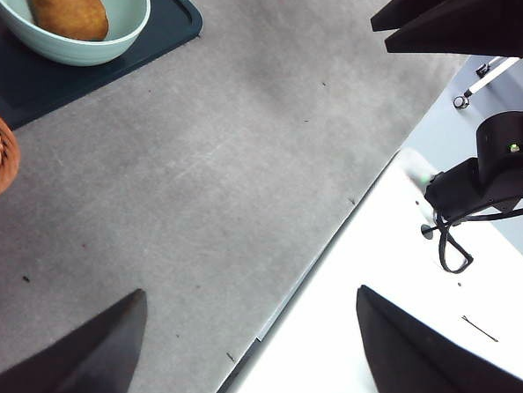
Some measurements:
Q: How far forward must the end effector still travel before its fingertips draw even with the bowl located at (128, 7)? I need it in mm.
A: Something like 300 millimetres.
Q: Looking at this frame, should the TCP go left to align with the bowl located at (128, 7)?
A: yes
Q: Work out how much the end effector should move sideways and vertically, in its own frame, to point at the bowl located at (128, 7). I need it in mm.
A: It's 115 millimetres left and 109 millimetres up.
